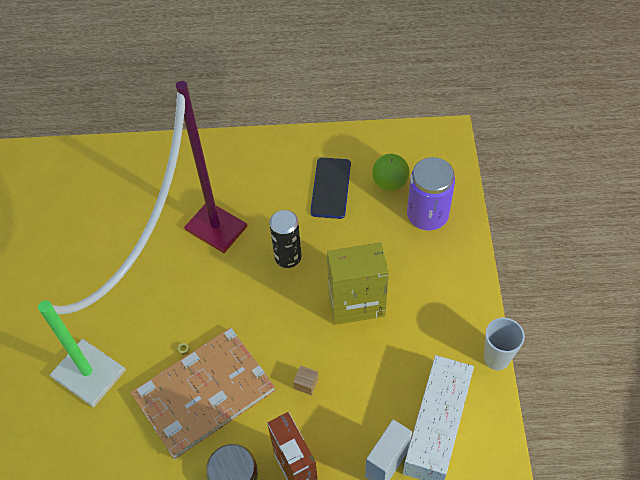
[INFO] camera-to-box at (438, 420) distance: 1.44 m
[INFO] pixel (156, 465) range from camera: 1.48 m
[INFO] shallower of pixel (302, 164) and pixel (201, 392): pixel (201, 392)
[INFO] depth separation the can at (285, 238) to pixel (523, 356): 0.82 m
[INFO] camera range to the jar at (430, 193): 1.61 m
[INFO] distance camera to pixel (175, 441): 1.48 m
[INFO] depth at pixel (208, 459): 1.45 m
